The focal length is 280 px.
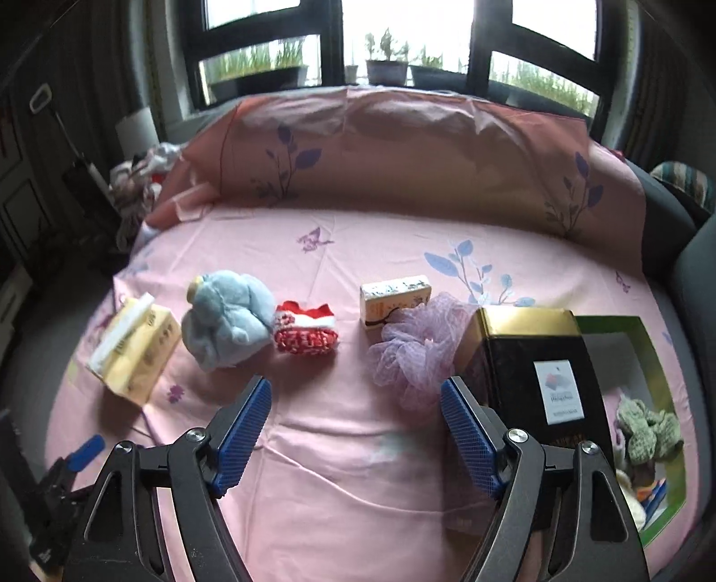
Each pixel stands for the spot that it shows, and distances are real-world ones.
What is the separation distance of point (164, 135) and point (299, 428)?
4.428ft

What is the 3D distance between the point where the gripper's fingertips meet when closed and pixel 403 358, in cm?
10.8

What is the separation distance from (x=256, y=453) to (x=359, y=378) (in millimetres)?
126

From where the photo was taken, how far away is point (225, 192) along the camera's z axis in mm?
520

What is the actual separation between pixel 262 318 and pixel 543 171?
538mm

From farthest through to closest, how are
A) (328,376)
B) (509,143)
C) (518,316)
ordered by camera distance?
(509,143) > (328,376) > (518,316)

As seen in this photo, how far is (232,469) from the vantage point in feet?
0.23

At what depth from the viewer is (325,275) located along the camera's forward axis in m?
0.36

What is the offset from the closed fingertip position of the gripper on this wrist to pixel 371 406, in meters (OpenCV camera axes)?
(0.014, 0.058, 0.120)

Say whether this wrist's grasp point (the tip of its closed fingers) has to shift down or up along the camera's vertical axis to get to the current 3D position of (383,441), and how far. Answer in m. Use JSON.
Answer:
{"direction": "down", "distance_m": 0.085}

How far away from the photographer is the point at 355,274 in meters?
0.36

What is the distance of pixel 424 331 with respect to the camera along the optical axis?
242mm

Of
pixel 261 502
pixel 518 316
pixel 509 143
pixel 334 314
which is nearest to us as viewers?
pixel 518 316

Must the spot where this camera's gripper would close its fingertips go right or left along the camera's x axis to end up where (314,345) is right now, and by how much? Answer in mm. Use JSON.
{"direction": "left", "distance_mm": 40}

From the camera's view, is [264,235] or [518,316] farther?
[264,235]

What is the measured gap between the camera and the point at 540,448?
0.201 ft

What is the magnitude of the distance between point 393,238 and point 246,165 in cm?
34.8

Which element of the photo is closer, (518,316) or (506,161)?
(518,316)

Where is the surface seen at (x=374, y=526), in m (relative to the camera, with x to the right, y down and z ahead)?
(0.016, 0.183, 0.176)

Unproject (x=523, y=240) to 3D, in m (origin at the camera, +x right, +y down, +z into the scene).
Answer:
(0.294, -0.115, 0.409)

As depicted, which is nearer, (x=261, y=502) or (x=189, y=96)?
(x=261, y=502)

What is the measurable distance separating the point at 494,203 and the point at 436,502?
477mm

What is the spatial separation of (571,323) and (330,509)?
0.24 m

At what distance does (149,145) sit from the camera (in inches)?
27.55

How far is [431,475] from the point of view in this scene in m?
0.20

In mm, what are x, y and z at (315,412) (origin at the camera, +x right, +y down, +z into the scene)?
(-38, 100, 247)

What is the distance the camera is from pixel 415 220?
0.44 m
